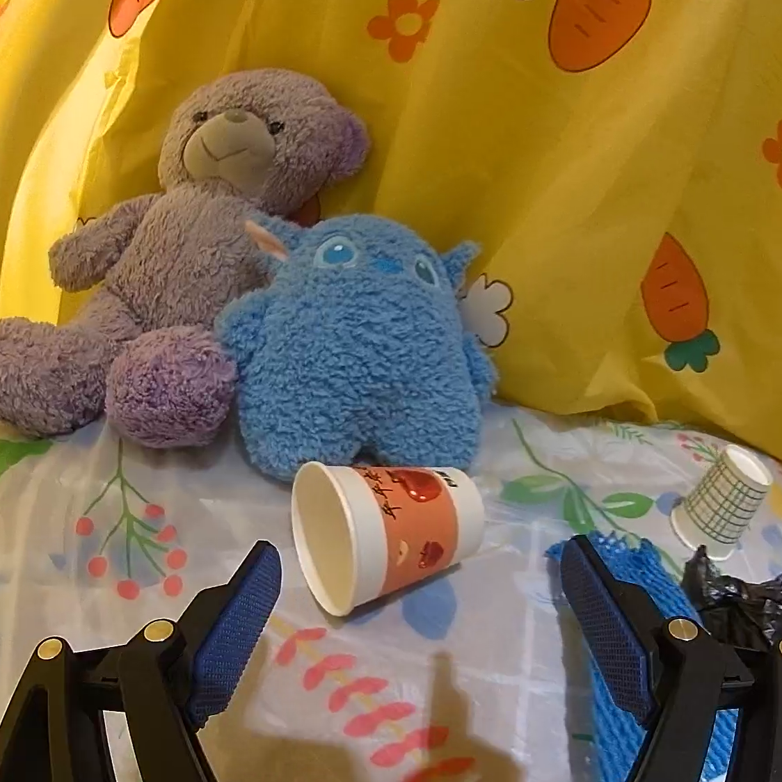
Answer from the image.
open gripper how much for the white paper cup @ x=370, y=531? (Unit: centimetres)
5.7 centimetres, roughly.
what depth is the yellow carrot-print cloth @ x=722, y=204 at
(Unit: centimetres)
Estimated at 29.0 centimetres.
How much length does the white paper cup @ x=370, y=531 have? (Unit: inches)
Around 3.8 inches, longest side.
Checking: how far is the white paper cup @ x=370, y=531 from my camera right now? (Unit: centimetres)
It's roughly 16.6 centimetres from the lens.
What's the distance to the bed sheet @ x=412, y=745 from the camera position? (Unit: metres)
Roughly 0.145 metres from the viewpoint.
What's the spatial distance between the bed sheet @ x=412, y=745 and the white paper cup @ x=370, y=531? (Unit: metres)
Estimated: 0.097 metres.
